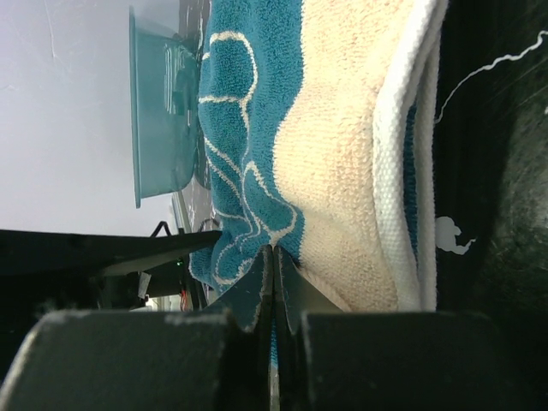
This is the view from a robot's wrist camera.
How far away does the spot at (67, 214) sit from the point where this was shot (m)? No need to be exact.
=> The depth is 0.78 m.
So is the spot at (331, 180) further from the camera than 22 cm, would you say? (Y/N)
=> N
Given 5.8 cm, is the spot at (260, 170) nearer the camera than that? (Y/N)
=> N
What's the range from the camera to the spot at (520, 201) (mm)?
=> Estimated at 71 mm.
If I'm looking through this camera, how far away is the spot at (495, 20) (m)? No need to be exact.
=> 0.07 m, roughly.
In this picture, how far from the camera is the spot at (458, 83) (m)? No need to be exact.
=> It's roughly 0.08 m from the lens.
